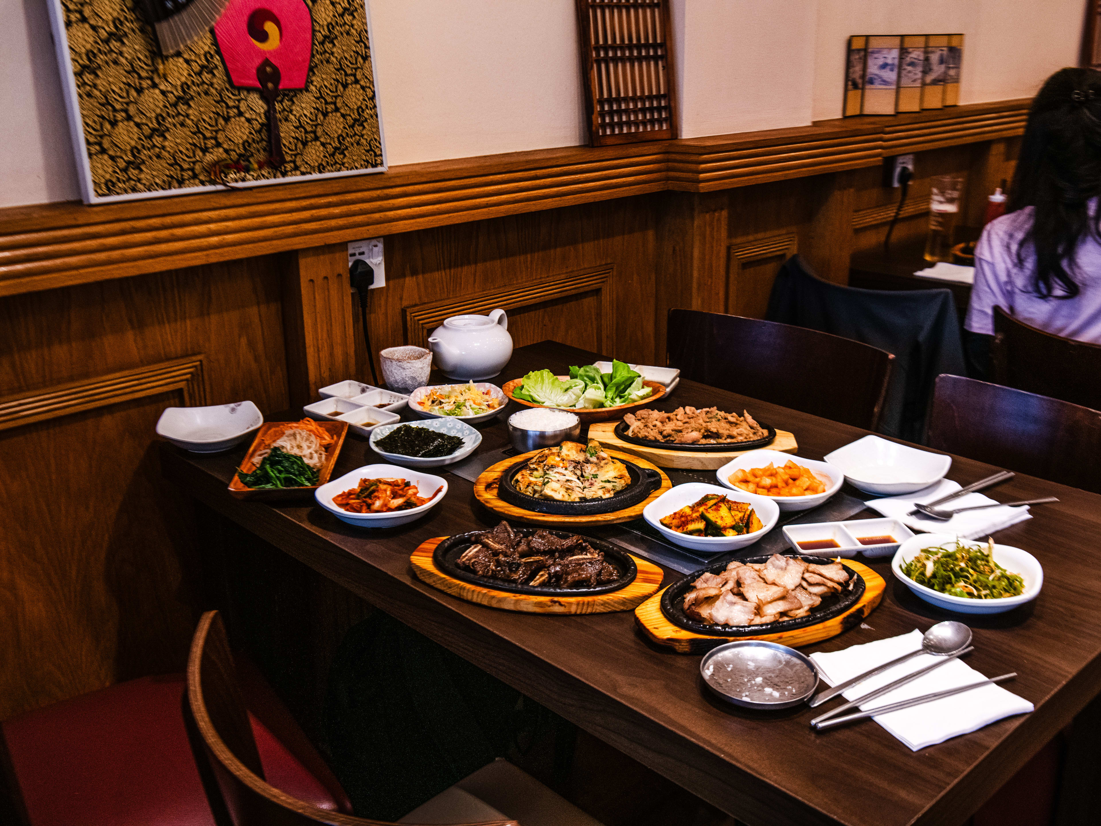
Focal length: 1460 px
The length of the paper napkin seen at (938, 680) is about 22 centimeters.
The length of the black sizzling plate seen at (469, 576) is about 23 centimeters.
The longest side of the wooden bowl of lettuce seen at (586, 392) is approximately 24 centimeters.
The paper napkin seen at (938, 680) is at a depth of 145 centimeters.
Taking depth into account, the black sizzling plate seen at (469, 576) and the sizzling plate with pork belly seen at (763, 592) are 32 centimeters apart.
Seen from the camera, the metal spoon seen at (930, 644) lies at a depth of 150 centimeters.
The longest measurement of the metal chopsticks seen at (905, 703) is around 20 centimeters.
